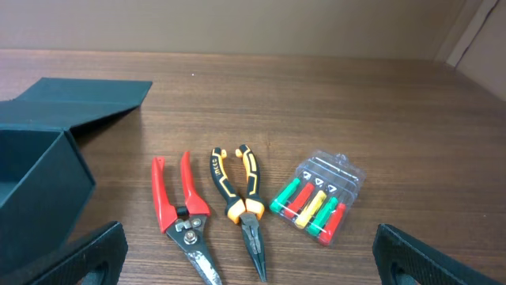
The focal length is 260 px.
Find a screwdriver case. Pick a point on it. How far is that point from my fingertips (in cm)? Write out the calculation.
Where the fingertips would meet: at (250, 235), depth ≈ 9.5 cm
Screwdriver case: at (311, 203), depth ≈ 27.8 cm
Forward = object depth − fingertip depth = 27.8 − 9.5 = 18.3 cm
Right of the fingertips ≈ 6.7 cm
Down from the fingertips ≈ 3.2 cm
Straight-line distance = √(forward² + right² + down²) = √(18.3² + 6.7² + 3.2²) = 19.7 cm
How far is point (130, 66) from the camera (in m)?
0.517
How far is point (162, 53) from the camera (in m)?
0.571
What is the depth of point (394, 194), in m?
0.308
